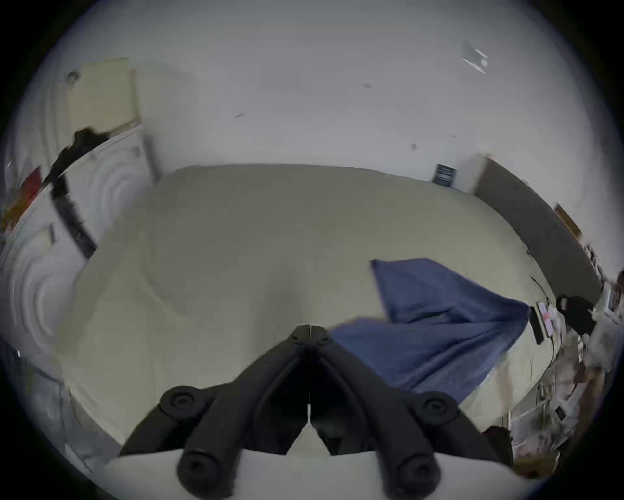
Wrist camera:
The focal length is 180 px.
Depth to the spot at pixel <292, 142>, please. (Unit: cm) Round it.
Maybe 87cm.
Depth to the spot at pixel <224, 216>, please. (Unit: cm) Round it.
Maybe 52cm.
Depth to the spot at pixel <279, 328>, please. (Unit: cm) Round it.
Maybe 30cm.
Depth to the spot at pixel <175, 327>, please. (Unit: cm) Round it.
Maybe 27cm.
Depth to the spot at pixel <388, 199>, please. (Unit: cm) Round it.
Maybe 69cm.
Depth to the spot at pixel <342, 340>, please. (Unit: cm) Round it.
Maybe 28cm.
